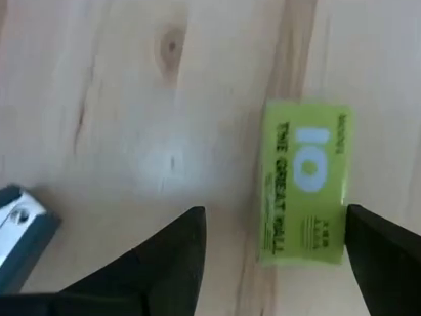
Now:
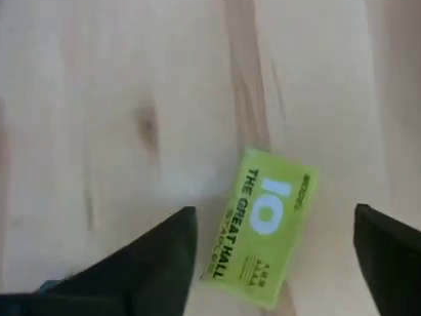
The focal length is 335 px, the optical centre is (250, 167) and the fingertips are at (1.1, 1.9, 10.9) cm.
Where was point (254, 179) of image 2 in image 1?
[286, 132]
